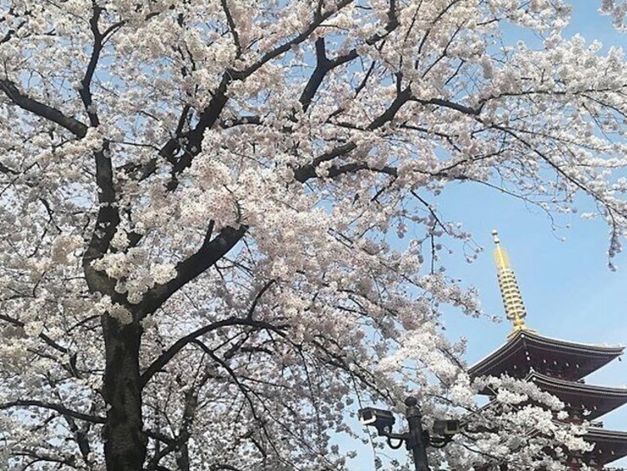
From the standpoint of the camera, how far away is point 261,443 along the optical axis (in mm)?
9719

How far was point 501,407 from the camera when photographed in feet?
22.7

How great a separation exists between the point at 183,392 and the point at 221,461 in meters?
1.24

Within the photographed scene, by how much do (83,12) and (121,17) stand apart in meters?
0.42

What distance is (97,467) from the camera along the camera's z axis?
8.47 metres

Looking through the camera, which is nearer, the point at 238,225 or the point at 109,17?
the point at 238,225

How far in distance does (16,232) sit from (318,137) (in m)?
3.32

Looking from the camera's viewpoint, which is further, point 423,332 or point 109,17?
point 109,17

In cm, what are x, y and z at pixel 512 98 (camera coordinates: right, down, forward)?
(197, -135, 702)

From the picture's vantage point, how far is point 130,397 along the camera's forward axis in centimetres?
632

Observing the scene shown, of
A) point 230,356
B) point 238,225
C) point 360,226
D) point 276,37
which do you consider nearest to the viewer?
point 238,225

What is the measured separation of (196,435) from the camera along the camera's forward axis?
398 inches

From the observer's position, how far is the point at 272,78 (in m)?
6.79

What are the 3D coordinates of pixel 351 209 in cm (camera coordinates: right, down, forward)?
(41, -28, 769)

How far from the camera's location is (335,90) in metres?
8.45

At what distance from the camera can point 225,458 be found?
10.5 m

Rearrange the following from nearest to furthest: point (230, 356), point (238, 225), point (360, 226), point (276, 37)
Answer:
point (238, 225) → point (276, 37) → point (360, 226) → point (230, 356)

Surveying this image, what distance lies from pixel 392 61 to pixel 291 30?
1.03 metres

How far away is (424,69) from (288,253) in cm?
248

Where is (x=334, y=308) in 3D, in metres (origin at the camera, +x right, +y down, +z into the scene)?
(0.21, 0.75, 7.27)

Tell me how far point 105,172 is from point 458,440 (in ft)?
14.7

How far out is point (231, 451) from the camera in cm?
1067

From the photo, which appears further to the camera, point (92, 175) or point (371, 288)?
point (92, 175)
